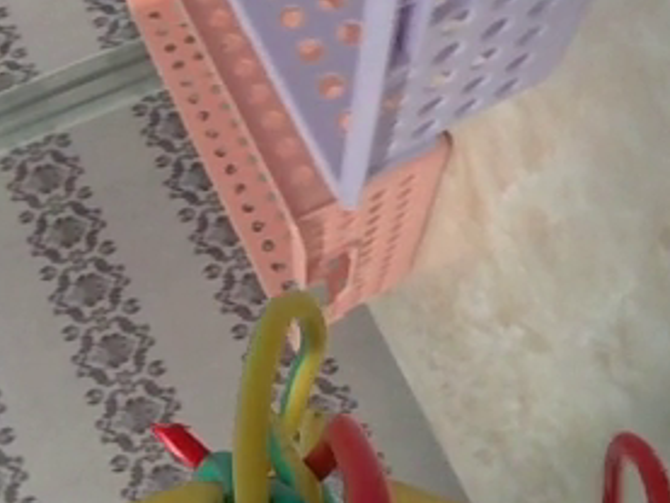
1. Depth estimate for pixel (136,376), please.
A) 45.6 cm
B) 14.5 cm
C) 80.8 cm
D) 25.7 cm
C
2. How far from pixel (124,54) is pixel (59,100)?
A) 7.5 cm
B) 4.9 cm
A
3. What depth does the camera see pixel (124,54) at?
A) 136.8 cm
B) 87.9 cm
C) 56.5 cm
B
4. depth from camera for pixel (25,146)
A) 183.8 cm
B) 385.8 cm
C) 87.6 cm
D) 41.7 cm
C
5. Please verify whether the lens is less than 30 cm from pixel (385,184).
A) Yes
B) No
B
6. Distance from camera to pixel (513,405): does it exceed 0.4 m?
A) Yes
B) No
A
